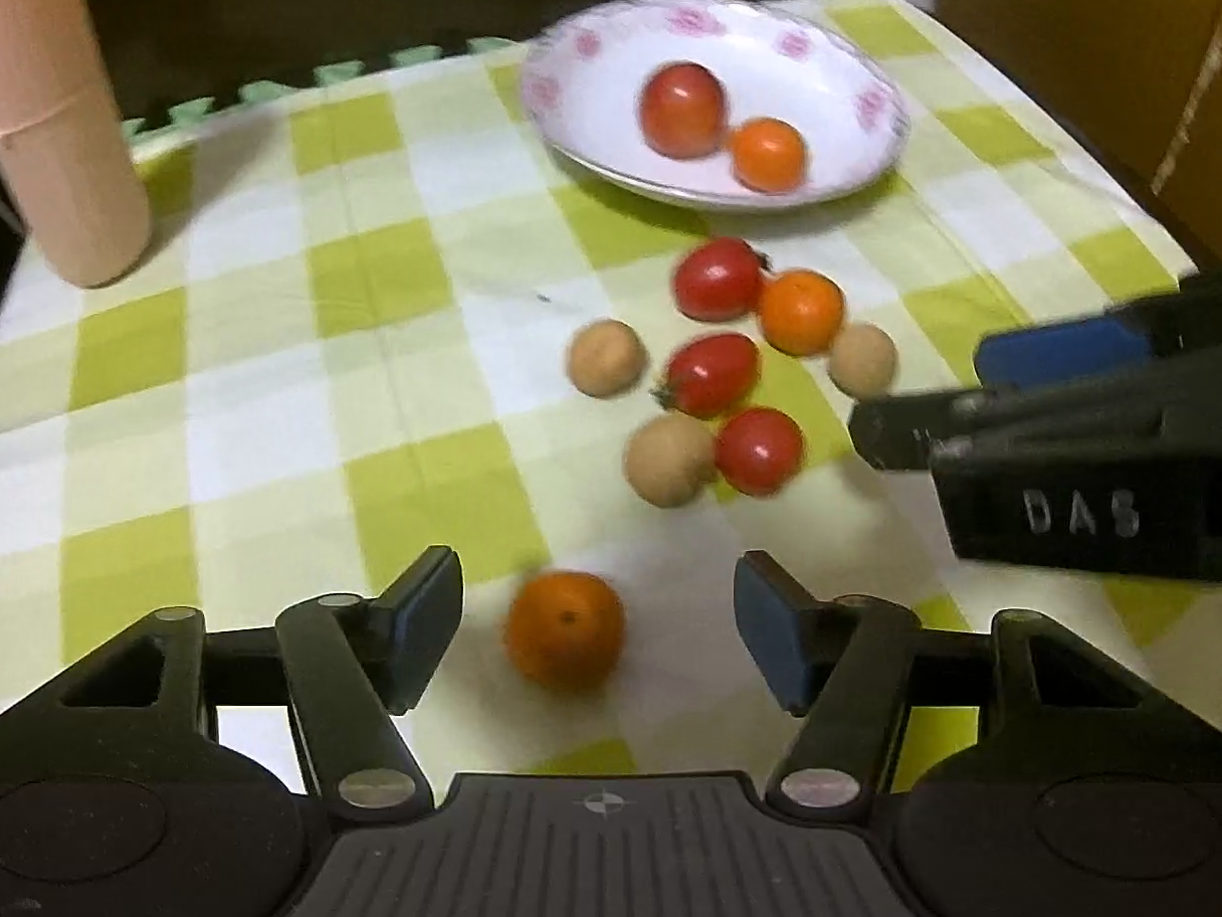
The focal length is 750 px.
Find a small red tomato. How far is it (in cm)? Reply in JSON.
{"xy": [758, 445], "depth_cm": 23.0}
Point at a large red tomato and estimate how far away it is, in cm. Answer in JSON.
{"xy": [680, 106], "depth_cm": 31.1}
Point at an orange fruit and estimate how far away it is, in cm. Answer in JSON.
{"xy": [568, 623], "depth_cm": 18.9}
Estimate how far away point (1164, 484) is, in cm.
7.5
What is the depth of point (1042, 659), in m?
0.082
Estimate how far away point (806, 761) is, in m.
0.066
